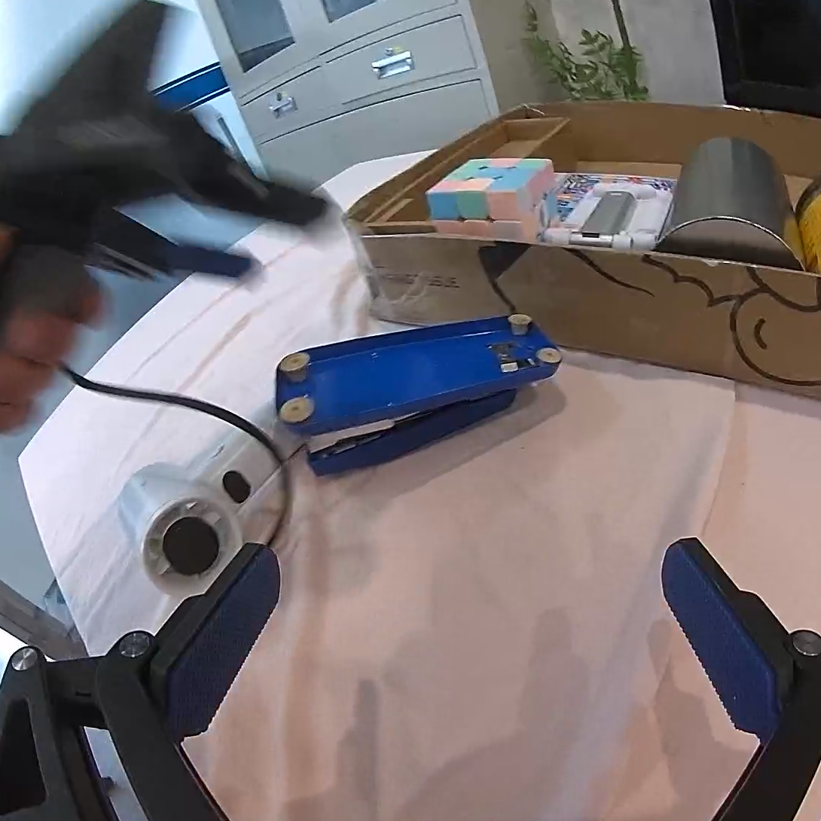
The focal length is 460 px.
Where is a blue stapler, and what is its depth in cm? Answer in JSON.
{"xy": [364, 400], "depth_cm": 18.5}
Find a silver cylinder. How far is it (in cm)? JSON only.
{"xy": [729, 210], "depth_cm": 16.0}
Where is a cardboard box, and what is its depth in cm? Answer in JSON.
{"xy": [792, 329], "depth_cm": 15.1}
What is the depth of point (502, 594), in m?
0.158
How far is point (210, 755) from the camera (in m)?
0.123
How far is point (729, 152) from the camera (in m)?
0.210
